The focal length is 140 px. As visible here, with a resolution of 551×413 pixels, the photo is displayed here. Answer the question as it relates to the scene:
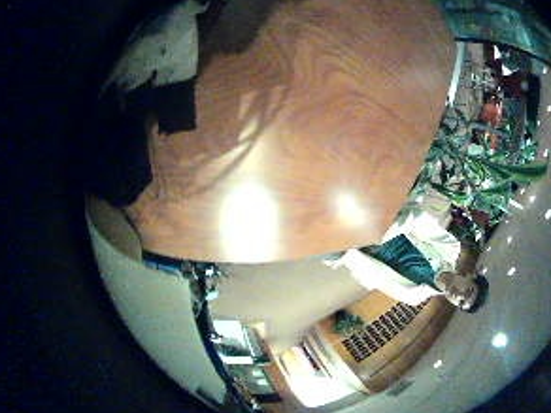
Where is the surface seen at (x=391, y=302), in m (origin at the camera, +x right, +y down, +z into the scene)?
(3.184, 3.360, 3.066)

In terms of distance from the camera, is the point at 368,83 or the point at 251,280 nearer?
the point at 368,83

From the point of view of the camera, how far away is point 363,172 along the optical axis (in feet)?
0.559

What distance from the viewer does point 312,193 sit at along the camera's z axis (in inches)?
6.98

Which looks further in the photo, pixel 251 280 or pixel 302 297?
pixel 302 297

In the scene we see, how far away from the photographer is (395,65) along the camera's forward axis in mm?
78

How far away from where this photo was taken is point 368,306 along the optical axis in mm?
3368

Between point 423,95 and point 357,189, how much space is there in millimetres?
213

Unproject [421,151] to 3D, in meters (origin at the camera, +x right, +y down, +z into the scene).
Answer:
(0.279, -0.104, 0.161)

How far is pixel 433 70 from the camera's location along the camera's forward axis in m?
0.061

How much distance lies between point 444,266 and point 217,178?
0.902 m

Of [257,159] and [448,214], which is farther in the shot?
[448,214]

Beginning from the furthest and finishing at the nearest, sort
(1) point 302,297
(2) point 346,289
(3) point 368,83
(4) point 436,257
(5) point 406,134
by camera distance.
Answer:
(2) point 346,289 → (1) point 302,297 → (4) point 436,257 → (5) point 406,134 → (3) point 368,83

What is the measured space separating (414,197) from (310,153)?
84.2 cm

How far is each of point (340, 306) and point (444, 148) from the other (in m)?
4.403

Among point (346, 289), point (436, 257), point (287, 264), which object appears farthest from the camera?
point (346, 289)

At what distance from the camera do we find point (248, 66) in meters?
0.094

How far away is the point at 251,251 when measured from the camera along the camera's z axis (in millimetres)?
216

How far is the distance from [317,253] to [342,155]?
18.2 cm

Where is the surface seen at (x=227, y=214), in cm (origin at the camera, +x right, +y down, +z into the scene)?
(-5.6, 0.9, 17.5)

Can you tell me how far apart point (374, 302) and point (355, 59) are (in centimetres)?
543.0

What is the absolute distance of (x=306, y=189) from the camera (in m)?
0.173

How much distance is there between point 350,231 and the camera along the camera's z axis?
23.8cm
